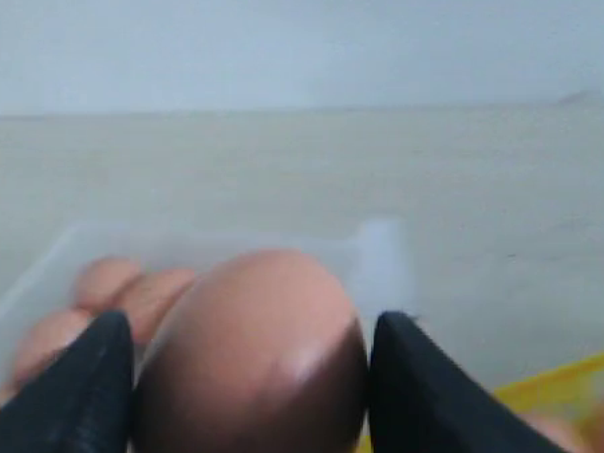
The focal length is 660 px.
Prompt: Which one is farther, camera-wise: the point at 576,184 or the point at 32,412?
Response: the point at 576,184

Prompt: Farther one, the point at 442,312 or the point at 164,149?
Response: the point at 164,149

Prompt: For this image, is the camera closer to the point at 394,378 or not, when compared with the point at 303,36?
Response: yes

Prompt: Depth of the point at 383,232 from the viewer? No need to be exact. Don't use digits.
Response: four hundred forty-nine millimetres

